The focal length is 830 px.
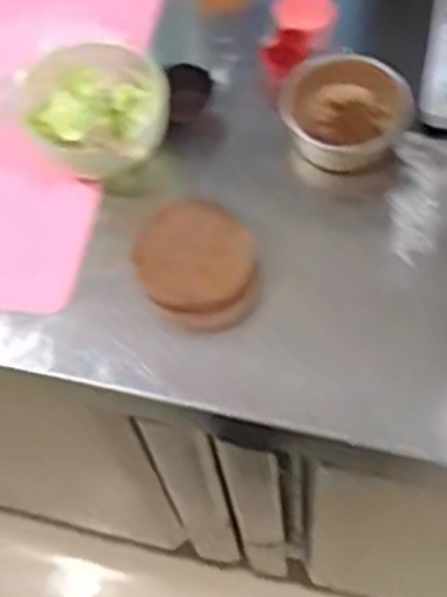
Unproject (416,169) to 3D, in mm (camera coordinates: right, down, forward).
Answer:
(169, -113, 714)

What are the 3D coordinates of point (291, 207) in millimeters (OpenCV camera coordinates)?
(62, -84, 759)

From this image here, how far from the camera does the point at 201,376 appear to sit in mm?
775

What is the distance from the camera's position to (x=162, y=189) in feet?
2.577

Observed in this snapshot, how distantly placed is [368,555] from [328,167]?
760 mm

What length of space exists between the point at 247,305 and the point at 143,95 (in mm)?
241

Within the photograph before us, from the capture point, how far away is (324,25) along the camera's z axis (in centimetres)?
79.7

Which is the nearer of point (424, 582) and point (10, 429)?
point (424, 582)

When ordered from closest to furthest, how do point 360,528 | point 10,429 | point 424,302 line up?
point 424,302
point 360,528
point 10,429

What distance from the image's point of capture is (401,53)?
0.929 metres

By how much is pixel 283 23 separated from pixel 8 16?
0.956 ft

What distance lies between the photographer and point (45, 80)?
734 millimetres

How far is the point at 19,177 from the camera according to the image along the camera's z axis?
0.763m

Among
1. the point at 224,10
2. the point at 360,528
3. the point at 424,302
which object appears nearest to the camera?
the point at 424,302

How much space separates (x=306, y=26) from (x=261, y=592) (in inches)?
37.60

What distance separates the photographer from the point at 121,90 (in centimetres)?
77.5

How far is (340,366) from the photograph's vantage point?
76.7 cm

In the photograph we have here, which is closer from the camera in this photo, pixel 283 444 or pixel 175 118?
pixel 283 444

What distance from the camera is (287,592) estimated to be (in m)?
1.381

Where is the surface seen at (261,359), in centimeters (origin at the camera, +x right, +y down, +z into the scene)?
(3.6, 5.6, 77.9)

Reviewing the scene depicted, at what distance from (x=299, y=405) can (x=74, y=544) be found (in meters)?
0.837

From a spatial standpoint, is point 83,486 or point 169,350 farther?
point 83,486

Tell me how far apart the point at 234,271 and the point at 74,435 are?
2.825ft
